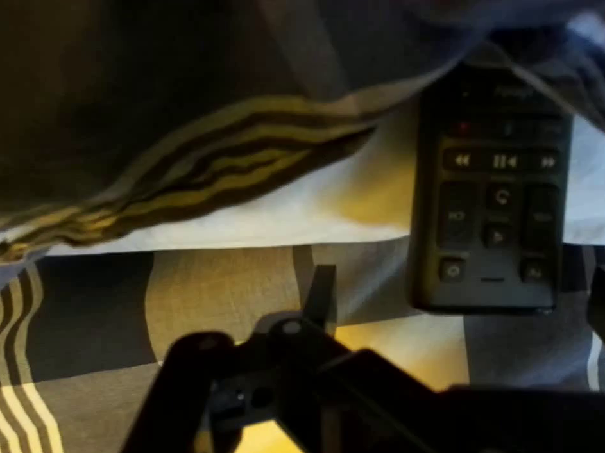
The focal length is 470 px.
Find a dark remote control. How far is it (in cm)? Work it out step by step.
Pixel: (494, 129)
Edges: (415, 186), (564, 197)
Apparent span = √((564 - 415)² + (197 - 186)²) = 149 px
Real span ≈ 4.5 cm
Distance = focal length × real span / apparent span = 470 × 4.5 / 149 = 14.2 cm
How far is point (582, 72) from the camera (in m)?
0.10
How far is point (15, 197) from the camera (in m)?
0.09
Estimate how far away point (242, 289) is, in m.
0.23
